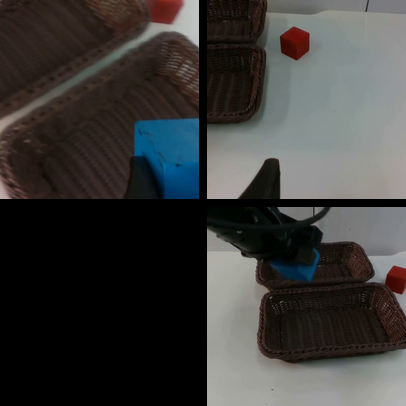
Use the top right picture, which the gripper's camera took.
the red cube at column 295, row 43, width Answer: 6.8 cm.
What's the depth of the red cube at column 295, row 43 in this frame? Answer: 55.9 cm.
